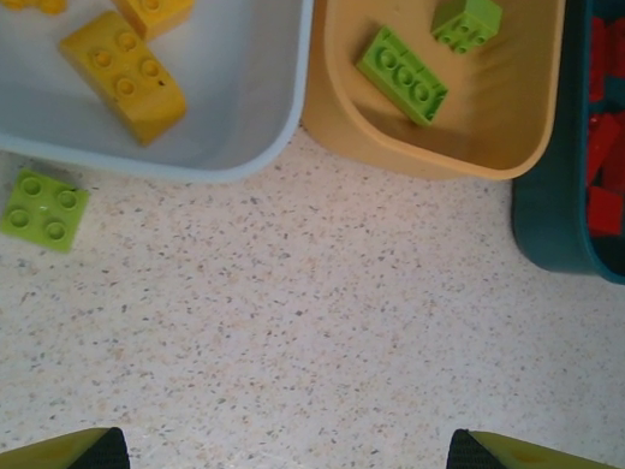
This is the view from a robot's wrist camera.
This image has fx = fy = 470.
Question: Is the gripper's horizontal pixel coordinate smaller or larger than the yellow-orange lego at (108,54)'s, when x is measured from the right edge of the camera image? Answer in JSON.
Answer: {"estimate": "smaller"}

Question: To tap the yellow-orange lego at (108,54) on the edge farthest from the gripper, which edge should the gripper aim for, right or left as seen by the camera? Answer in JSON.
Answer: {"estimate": "left"}

